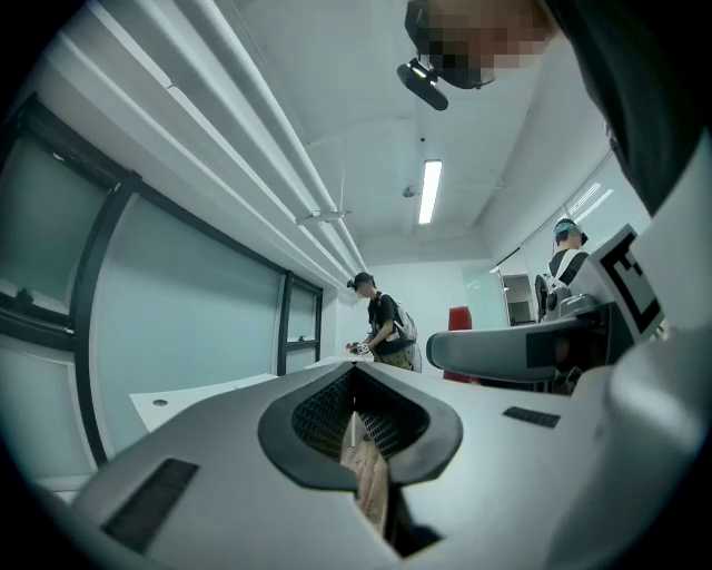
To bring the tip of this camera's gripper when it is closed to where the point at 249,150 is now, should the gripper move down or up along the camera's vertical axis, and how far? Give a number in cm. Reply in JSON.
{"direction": "up", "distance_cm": 75.1}

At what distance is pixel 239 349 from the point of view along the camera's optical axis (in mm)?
1246

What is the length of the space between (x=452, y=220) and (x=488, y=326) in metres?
2.351

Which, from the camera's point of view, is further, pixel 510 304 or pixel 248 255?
pixel 510 304

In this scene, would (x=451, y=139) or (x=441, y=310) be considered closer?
(x=451, y=139)

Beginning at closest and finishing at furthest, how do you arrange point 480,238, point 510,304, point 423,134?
point 423,134, point 510,304, point 480,238

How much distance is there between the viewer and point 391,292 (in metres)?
3.473

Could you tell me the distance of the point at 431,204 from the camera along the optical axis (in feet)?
7.014

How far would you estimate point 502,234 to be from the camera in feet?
8.612

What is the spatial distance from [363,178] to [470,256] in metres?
2.749

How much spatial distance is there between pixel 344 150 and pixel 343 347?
121.45 inches

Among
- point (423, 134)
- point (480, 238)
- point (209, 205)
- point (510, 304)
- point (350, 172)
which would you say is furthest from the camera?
point (480, 238)

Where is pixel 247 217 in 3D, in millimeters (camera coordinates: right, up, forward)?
(-760, 459, 1000)

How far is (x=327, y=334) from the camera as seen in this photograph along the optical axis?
2.589 m

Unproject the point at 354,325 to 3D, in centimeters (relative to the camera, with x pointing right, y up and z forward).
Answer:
(-5.5, -89.2, 347.6)

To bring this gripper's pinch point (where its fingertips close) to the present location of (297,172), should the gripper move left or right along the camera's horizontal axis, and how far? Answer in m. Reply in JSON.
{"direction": "left", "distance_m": 0.348}

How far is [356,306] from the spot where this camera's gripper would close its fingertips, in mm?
3503

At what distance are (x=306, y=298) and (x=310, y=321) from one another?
1.233 feet

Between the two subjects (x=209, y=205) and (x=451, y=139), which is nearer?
(x=209, y=205)

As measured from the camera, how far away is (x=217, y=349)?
1033mm

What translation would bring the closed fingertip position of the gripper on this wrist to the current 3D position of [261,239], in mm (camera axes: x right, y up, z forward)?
(-755, 398, 1085)

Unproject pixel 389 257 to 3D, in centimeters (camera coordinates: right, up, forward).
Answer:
(73.9, 58.0, 368.2)

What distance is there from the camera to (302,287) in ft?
7.514

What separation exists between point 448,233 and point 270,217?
366.2 centimetres

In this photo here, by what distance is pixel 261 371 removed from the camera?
1467 mm

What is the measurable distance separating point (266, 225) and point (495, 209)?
3.827 metres

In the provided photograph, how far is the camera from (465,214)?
3.006 m
